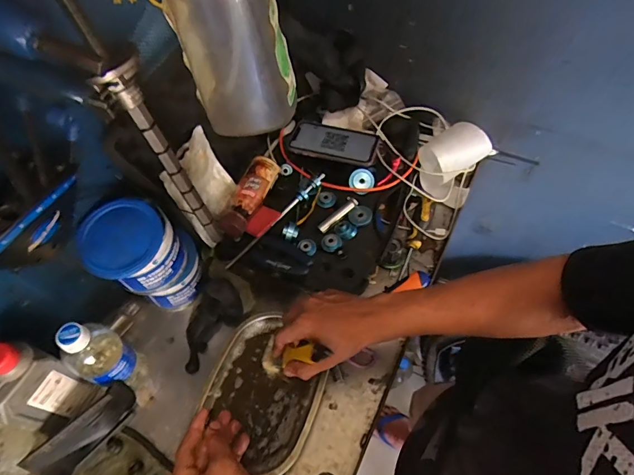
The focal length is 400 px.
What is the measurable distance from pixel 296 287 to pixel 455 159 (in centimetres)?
34.7

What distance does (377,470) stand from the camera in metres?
1.33

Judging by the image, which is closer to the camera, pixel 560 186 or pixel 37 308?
pixel 37 308

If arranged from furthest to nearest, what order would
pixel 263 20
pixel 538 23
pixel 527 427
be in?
pixel 538 23 → pixel 527 427 → pixel 263 20

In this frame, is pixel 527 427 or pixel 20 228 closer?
pixel 527 427

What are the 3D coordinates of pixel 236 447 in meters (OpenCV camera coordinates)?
(-0.093, 0.245, 0.470)

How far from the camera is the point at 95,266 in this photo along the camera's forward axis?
18.94 inches

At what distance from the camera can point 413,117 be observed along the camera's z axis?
774mm

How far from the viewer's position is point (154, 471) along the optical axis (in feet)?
1.70

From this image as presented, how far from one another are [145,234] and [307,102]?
1.406ft

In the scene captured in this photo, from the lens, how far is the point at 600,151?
686 mm

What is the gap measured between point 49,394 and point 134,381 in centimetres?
12.1

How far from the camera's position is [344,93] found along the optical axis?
71.5 centimetres

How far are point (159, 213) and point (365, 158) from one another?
1.108 ft

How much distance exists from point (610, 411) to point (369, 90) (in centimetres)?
64.6

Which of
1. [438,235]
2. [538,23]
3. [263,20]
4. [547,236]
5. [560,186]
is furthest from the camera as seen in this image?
[547,236]

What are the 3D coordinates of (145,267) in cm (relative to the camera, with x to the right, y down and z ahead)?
(-21.3, 3.8, 50.3)

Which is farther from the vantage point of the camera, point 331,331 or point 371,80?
point 371,80

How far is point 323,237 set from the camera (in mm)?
635

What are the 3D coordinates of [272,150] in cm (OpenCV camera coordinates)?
(-8.1, -15.6, 72.9)

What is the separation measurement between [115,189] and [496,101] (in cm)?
62.0

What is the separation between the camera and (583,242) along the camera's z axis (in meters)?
0.85

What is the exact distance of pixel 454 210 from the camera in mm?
731
